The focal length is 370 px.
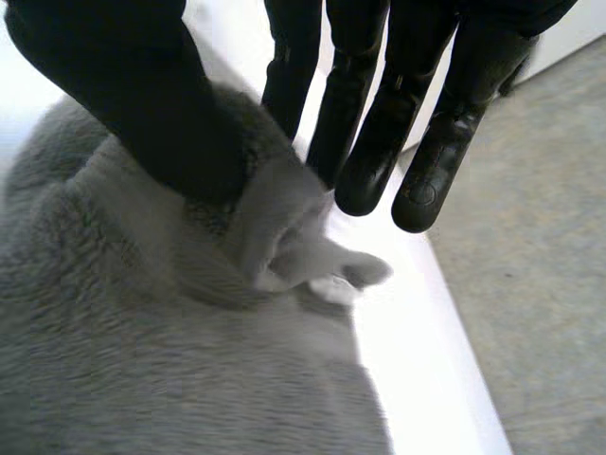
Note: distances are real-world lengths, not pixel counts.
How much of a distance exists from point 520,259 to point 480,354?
17.1cm

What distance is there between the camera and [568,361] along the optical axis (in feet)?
1.719

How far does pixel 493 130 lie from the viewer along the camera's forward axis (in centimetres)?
75.5

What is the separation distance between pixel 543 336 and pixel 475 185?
0.983 feet

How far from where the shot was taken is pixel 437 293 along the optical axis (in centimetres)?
60.6

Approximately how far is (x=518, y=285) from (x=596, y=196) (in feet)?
0.609

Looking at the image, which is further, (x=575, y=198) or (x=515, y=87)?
(x=515, y=87)

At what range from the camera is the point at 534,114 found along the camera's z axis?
28.16 inches

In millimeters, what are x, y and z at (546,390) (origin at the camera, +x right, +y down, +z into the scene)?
(352, 236, 526)

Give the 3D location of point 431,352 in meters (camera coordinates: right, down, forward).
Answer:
(0.163, 0.158, 0.460)

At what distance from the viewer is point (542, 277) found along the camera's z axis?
0.589 meters

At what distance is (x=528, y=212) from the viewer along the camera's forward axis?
0.643 meters

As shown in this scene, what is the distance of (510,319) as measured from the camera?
59.1 cm

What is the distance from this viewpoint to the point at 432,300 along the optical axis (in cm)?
56.5

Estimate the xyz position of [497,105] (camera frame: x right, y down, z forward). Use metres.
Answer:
(0.415, -0.249, 0.776)

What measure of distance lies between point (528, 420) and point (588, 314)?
0.175 m

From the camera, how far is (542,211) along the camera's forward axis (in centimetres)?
63.0

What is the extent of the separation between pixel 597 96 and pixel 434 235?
14.56 inches

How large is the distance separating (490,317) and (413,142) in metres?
0.413
